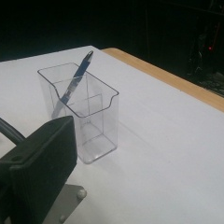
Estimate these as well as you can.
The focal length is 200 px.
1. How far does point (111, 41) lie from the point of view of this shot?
140.3 centimeters
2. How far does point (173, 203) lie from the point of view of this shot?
24.7 centimeters
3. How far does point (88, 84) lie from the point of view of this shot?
33.2 centimeters
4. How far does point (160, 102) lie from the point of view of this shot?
44.3 centimeters
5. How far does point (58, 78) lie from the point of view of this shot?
34.3 centimeters
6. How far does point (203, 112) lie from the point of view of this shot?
41.0 centimeters
